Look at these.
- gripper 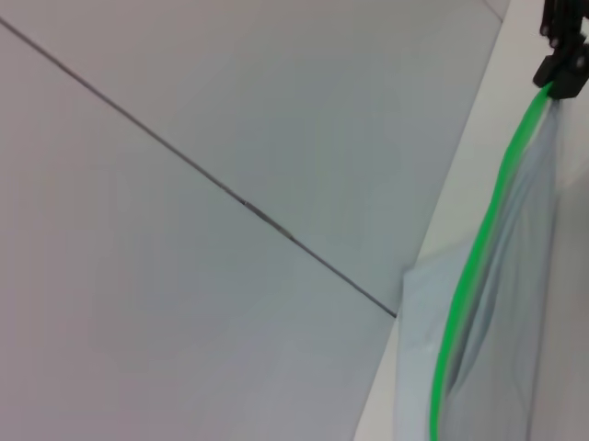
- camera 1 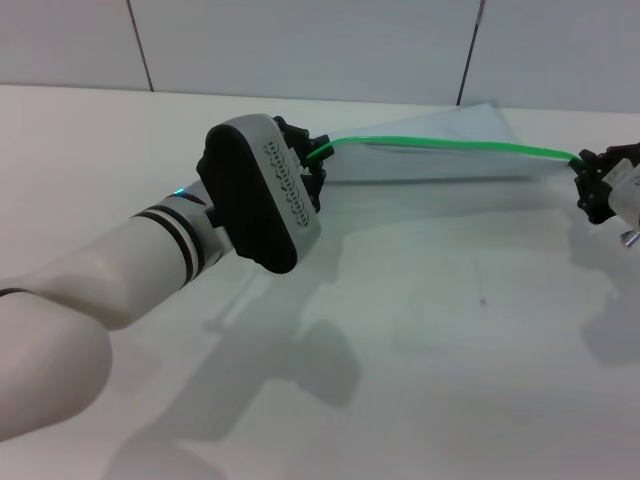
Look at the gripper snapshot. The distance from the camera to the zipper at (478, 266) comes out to 42.3 centimetres.
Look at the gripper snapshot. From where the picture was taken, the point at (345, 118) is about 49.6 centimetres away.
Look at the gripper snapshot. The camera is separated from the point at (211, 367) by 37.9 centimetres.
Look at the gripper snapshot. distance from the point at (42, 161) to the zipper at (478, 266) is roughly 31.1 centimetres
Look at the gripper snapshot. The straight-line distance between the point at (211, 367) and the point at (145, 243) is 9.5 centimetres.
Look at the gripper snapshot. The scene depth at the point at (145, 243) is 37.2 centimetres.
